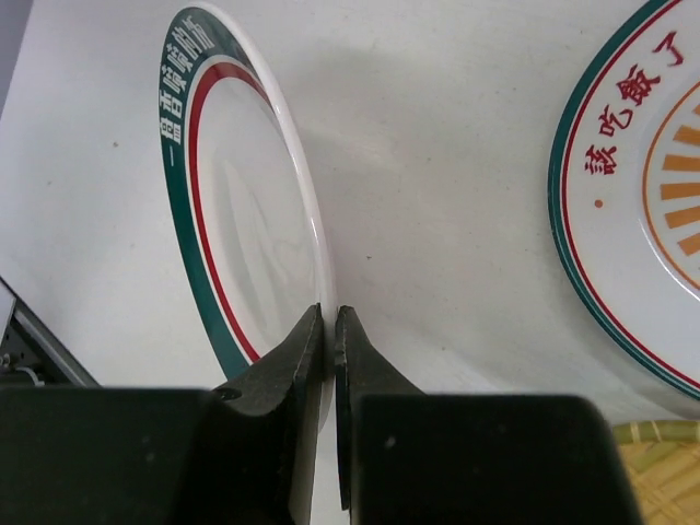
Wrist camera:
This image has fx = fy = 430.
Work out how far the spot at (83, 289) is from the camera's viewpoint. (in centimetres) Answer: 41.7cm
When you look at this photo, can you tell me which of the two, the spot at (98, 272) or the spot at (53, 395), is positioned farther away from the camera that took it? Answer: The spot at (98, 272)
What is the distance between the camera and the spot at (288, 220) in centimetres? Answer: 19.9cm
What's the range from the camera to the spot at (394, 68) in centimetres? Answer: 26.4cm
